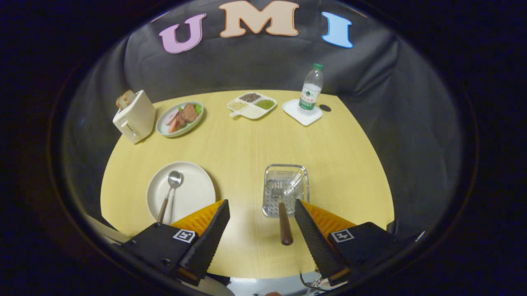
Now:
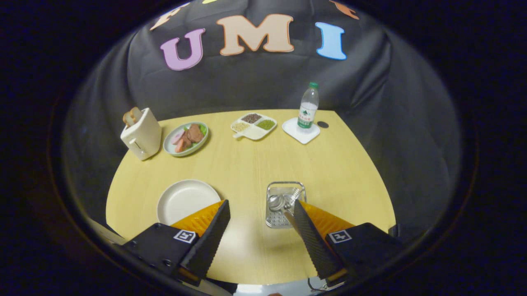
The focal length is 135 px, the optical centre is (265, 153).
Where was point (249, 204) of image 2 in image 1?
[244, 188]
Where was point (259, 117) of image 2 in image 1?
[258, 97]
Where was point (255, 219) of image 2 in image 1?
[250, 206]
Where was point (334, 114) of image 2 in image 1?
[337, 99]
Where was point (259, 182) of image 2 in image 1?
[255, 164]
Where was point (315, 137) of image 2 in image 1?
[317, 119]
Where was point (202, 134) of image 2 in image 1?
[197, 113]
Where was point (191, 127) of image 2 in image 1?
[186, 107]
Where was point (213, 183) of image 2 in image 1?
[206, 165]
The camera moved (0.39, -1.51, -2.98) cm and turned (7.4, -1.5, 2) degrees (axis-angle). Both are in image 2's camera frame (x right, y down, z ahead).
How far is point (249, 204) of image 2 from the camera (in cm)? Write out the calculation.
In image 1: (244, 188)
Lens distortion: too large to triangulate
Depth ~ 33.3 cm
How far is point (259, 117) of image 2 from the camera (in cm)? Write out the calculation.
In image 1: (258, 97)
Lens distortion: too large to triangulate
Depth ~ 59.9 cm
